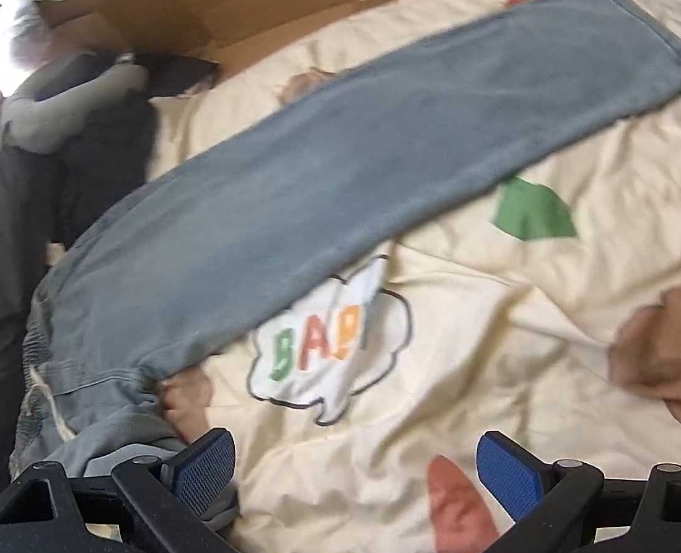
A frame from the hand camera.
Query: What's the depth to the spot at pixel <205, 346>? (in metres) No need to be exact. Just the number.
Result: 0.43
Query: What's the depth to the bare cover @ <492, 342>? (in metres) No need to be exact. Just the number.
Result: 0.30
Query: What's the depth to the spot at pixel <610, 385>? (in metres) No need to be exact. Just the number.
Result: 0.26
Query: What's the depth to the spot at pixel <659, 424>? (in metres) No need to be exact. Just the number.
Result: 0.23
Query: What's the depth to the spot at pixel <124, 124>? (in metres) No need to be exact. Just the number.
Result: 0.64
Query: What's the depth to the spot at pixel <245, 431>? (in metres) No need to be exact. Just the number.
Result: 0.37
